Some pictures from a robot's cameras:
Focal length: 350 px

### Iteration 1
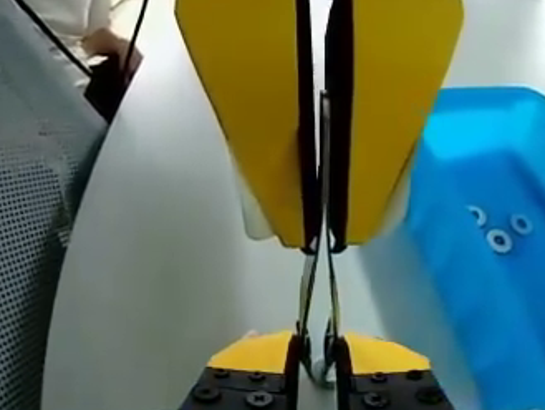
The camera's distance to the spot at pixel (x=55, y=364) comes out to 5.5 in.
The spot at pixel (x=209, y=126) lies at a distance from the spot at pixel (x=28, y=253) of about 6.3 in.
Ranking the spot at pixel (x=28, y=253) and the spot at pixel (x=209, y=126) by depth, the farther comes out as the spot at pixel (x=209, y=126).
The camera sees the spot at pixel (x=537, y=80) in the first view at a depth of 11.0 in.
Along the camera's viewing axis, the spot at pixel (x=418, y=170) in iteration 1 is 6.0 in out.

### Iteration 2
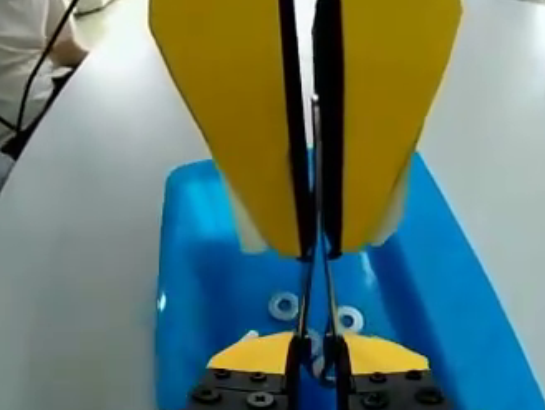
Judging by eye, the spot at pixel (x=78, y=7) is 121.7 in from the camera.
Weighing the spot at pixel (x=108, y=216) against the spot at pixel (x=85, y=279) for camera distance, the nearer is the spot at pixel (x=85, y=279).
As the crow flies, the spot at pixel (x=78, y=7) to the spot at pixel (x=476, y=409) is 173.9 in.
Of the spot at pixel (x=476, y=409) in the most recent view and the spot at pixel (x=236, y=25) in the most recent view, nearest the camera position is the spot at pixel (x=236, y=25) in the most recent view.
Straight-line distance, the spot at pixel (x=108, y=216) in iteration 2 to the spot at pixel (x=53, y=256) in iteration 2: 1.9 in.
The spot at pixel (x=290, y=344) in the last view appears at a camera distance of 3.9 in.
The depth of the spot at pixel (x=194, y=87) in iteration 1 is 11.8 in.
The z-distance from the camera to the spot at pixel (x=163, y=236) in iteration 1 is 7.5 in.
